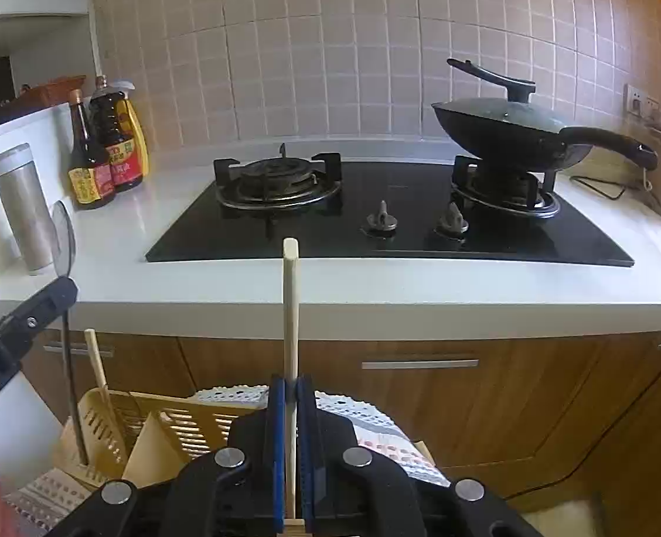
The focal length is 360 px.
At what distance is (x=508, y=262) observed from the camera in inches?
16.28

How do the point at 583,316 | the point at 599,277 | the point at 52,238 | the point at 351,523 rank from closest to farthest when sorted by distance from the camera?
the point at 351,523
the point at 583,316
the point at 599,277
the point at 52,238

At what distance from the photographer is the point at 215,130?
0.828m

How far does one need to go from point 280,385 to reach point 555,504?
104.7 centimetres

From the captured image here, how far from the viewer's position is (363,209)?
54.1cm

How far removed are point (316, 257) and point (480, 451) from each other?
1.465 ft

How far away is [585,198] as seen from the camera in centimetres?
64.6

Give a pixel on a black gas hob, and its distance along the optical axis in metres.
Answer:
[386,224], 0.454 metres

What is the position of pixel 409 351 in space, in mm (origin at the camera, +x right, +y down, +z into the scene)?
(91, 92, 396)

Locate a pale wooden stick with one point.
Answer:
[290,300]

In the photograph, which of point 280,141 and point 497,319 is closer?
point 497,319

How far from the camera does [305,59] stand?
738 mm

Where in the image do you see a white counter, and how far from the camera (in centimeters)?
[409,294], 35.8 centimeters

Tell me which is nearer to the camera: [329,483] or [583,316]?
[329,483]

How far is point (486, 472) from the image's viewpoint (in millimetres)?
583

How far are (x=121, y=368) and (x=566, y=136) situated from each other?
70.4 centimetres

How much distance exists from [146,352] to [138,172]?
52.8cm

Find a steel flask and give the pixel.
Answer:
[26, 207]

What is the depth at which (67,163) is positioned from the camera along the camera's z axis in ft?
2.088

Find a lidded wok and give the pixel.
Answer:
(509, 130)

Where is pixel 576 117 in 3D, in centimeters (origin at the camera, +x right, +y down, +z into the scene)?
(68.1, -42.5, 75.6)

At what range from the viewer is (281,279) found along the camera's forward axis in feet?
1.273
